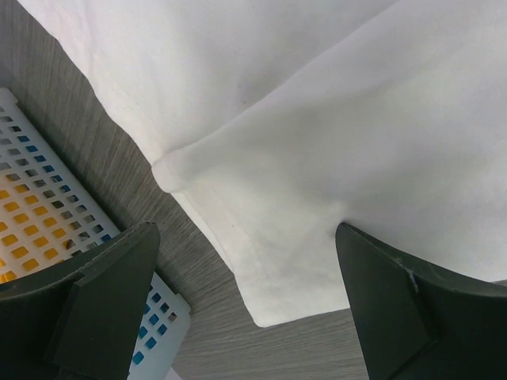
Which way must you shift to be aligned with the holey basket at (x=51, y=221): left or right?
left
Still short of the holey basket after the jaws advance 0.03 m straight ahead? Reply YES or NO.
YES
